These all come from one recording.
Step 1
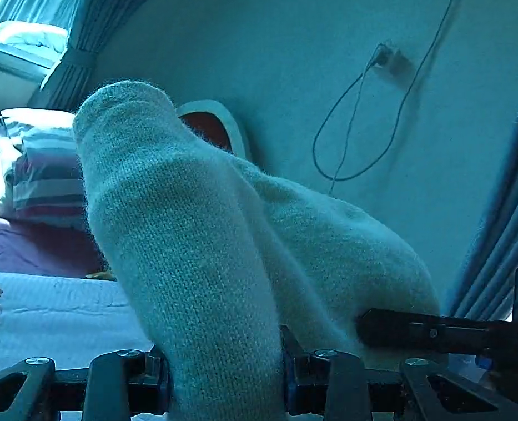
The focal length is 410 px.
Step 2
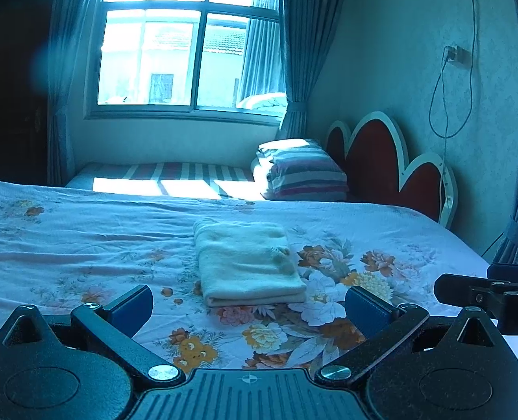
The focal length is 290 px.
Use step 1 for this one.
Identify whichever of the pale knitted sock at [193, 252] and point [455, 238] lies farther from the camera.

point [455, 238]

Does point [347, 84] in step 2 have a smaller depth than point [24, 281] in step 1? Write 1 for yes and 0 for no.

0

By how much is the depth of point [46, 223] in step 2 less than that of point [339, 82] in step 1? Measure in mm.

757 mm

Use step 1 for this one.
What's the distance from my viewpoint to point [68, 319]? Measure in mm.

530 mm

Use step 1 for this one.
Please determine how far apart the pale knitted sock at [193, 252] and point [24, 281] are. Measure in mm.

543 mm

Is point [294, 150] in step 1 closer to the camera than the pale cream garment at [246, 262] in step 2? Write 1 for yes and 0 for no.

0

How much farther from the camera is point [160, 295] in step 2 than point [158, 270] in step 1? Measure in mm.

340 mm

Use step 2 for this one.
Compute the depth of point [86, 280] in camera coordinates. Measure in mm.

462 mm

